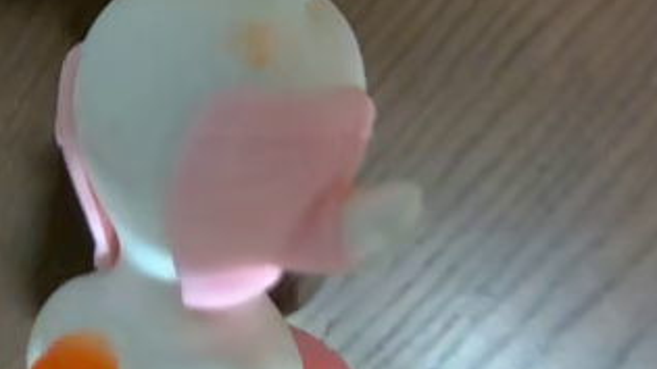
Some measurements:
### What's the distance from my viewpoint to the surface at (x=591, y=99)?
About 6.2 inches.

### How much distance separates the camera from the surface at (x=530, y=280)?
About 6.6 inches.

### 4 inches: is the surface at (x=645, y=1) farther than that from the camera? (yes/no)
Yes.

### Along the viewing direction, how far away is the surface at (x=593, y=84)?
About 6.2 inches.

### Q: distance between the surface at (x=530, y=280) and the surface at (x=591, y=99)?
About 1.7 inches.

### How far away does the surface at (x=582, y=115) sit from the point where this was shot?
About 6.2 inches.

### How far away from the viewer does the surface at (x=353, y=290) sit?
About 6.3 inches.

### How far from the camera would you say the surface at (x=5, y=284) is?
About 5.7 inches.

